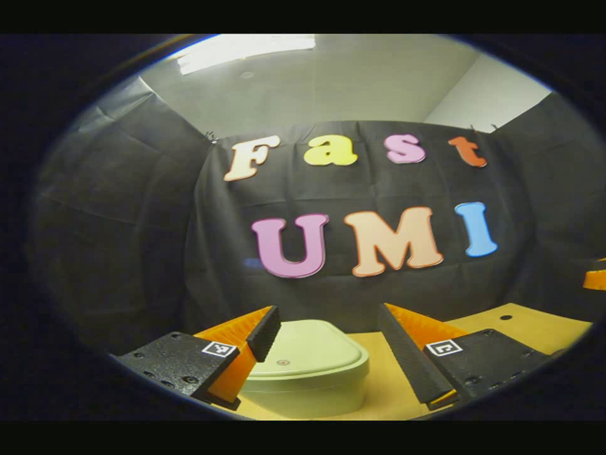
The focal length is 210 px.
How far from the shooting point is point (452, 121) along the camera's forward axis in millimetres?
1391

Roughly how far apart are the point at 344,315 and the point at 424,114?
2.75 meters

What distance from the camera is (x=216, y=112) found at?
1.97 metres

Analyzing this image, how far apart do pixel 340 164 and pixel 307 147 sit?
0.21 m

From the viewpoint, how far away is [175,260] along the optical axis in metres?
0.77

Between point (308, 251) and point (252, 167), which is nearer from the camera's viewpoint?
point (308, 251)

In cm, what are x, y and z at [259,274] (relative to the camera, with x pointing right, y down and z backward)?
(-18.6, 22.2, -80.4)

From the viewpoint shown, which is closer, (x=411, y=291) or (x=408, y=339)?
(x=408, y=339)

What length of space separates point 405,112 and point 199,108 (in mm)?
2640

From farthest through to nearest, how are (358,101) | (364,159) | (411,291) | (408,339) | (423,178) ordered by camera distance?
(358,101) > (364,159) > (423,178) > (411,291) > (408,339)

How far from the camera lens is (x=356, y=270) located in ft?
2.32

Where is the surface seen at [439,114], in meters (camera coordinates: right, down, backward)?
(1.598, -1.628, -1.635)

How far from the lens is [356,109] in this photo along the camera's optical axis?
6.536ft

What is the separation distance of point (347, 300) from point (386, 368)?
342mm

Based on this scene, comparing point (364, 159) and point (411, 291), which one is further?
point (364, 159)

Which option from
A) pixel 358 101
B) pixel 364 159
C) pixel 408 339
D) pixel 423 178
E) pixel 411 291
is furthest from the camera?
pixel 358 101

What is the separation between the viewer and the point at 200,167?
39.11 inches

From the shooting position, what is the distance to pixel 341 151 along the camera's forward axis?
88.8 centimetres

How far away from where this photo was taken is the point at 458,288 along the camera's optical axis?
588mm

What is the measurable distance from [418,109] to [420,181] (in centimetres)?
204.1

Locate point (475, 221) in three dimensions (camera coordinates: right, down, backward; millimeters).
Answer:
(701, -32, -593)

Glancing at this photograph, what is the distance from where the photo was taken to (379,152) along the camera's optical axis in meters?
0.84

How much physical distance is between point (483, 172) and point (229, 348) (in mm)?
1161
